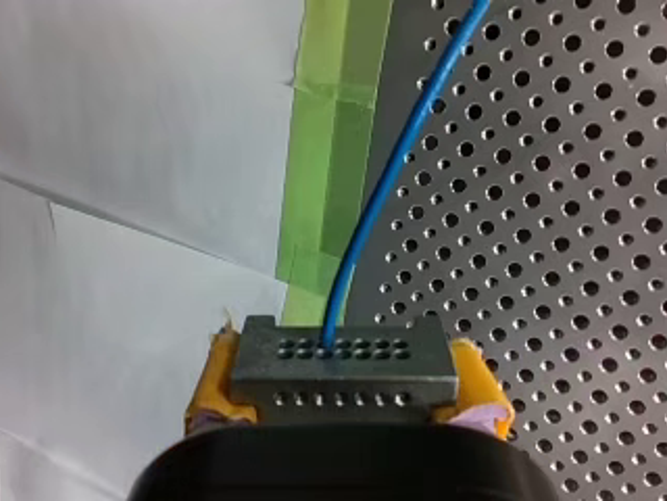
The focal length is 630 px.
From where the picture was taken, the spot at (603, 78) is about 315 millimeters away.
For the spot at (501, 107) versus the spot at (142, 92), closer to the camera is the spot at (501, 107).
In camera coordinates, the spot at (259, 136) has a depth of 387 millimeters.
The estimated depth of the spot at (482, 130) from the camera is 340 millimeters.
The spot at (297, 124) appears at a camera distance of 376 millimeters.
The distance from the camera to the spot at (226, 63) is 385 millimeters.
